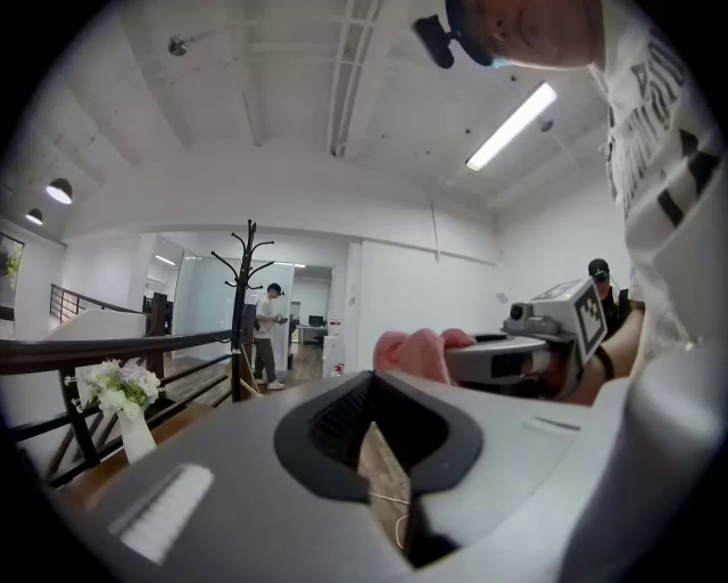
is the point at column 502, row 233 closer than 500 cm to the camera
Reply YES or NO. YES
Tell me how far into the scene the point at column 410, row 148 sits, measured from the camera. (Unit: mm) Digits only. 1854
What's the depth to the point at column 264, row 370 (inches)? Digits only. 97.1
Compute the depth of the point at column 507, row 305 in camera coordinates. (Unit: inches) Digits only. 92.4
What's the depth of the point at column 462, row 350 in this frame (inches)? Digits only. 4.9
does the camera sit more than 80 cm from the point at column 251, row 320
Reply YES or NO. YES
